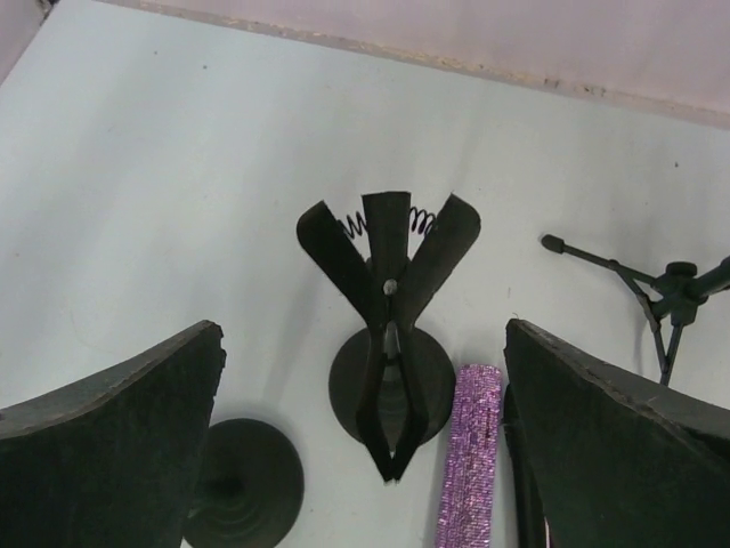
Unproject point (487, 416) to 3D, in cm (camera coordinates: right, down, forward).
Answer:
(9.6, 11.2, 38.5)

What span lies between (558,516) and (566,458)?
15 millimetres

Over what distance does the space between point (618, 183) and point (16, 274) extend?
0.611 m

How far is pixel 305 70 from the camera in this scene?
561mm

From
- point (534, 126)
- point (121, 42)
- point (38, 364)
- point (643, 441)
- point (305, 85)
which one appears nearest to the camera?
point (643, 441)

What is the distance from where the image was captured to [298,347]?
447mm

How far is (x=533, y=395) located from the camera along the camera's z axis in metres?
0.125

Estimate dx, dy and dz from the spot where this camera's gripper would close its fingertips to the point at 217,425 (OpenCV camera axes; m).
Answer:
(-0.125, 0.111, 0.267)

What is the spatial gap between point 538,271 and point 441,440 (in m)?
0.179

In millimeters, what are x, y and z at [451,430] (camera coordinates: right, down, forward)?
(68, 125, 388)

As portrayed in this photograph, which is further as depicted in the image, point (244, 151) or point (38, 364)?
point (244, 151)

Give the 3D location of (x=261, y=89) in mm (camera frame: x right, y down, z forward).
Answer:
(-117, -209, 555)

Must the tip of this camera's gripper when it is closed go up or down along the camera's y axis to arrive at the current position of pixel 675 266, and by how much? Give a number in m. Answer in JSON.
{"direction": "up", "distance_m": 0.024}

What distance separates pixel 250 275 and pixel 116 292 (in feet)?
0.435

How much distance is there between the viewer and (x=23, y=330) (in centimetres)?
46.8

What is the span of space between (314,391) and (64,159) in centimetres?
38.2

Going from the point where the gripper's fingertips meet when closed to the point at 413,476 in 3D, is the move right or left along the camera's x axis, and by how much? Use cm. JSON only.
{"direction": "right", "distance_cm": 4.0}

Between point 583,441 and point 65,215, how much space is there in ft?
1.821

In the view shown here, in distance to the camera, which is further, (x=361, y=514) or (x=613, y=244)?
(x=613, y=244)

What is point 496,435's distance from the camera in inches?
15.15

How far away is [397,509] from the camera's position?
1.294 ft

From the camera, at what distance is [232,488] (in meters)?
0.395

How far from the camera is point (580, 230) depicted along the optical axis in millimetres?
471

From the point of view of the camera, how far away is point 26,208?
0.517 meters

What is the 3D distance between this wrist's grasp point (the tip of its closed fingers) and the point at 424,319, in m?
0.305

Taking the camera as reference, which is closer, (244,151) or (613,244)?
(613,244)

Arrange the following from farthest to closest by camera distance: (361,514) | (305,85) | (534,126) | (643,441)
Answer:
(305,85), (534,126), (361,514), (643,441)
